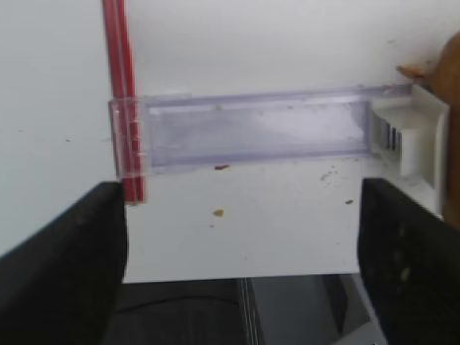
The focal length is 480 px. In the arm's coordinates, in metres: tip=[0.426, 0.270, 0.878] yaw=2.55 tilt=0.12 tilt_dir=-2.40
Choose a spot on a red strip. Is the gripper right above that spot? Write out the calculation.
Red strip: at (122, 64)
Where the gripper would land: (233, 101)
Gap right in the picture ≈ -0.052 m
Gap up in the picture ≈ 0.018 m
Picture right, in the arm's axes = (cos(yaw), sin(yaw)) = (cos(2.55), sin(2.55)) = (-0.830, 0.558)
Picture up, in the arm's axes = (-sin(yaw), cos(yaw)) = (-0.558, -0.830)
Move = gap right × picture right + gap up × picture up = -0.052 × (-0.830, 0.558) + 0.018 × (-0.558, -0.830) = (0.033, -0.044) m
Target = tip + move = (0.426, 0.270) + (0.033, -0.044) = (0.459, 0.226) m
Distance to move = √(0.033² + (-0.044)²) = 0.055 m
Lined up (within 0.02 m)? 0.055 ≥ 0.02, so no
